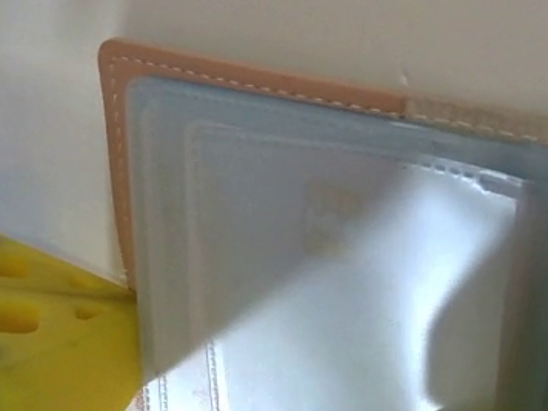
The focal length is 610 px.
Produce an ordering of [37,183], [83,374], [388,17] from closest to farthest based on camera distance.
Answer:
1. [388,17]
2. [83,374]
3. [37,183]

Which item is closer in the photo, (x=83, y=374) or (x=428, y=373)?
(x=428, y=373)

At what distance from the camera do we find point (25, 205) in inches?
5.88

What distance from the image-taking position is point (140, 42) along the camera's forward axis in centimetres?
11.1

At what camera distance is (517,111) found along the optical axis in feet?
0.238

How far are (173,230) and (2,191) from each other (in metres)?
0.060

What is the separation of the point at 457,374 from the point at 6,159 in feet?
0.376

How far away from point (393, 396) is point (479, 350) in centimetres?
1.9

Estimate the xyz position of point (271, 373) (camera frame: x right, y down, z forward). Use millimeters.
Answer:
(0, 31, 110)

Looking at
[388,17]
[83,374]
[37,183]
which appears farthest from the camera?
[37,183]

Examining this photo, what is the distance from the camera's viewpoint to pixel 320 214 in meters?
0.094

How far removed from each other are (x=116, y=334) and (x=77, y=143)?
40 mm

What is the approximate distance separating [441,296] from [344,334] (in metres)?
0.020

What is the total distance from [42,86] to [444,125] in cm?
8.9

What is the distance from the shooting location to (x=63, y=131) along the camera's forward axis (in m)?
0.132

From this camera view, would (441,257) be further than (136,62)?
No

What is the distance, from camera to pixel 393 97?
0.270ft

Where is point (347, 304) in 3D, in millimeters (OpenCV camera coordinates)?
(12, 16, 95)

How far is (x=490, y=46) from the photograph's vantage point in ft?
0.240

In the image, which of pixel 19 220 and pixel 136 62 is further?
pixel 19 220

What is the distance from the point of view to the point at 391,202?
0.281 feet

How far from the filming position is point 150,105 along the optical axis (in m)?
0.112

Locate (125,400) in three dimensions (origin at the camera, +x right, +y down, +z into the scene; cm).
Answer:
(-2.9, 3.9, 12.2)
